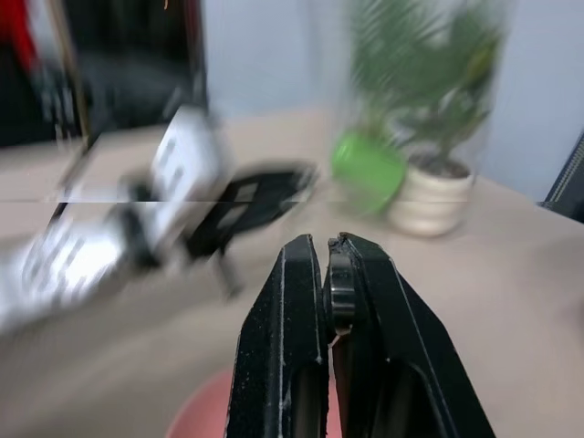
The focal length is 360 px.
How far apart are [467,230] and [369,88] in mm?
222

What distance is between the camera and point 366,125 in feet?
1.355

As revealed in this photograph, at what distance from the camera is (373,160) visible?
1.382 ft

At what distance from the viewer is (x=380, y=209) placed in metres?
0.451

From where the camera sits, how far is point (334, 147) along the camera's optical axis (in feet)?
1.459

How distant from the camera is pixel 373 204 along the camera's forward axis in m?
0.443

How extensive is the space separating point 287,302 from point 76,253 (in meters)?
0.219

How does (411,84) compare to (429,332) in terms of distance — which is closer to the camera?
(429,332)

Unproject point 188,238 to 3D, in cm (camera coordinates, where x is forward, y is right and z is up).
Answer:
(24.7, -6.9, -1.5)

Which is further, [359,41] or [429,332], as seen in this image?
[359,41]

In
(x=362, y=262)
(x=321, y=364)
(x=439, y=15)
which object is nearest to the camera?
(x=321, y=364)

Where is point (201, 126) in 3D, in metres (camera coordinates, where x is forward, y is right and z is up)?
(0.215, -0.053, 0.055)

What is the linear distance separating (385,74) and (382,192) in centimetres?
13.1

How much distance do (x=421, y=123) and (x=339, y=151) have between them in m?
0.098

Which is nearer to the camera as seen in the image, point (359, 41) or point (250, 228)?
point (250, 228)

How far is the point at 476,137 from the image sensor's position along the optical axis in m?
0.376

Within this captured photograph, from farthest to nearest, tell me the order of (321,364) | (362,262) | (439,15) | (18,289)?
(439,15) → (18,289) → (362,262) → (321,364)

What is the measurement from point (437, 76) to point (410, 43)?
42 millimetres

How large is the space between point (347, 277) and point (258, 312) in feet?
0.060

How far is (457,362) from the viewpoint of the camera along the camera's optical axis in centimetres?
5.9

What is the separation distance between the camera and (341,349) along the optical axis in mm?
69

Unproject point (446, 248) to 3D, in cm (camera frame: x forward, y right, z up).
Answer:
(42.8, 18.8, -3.7)

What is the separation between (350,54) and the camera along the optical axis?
0.401m
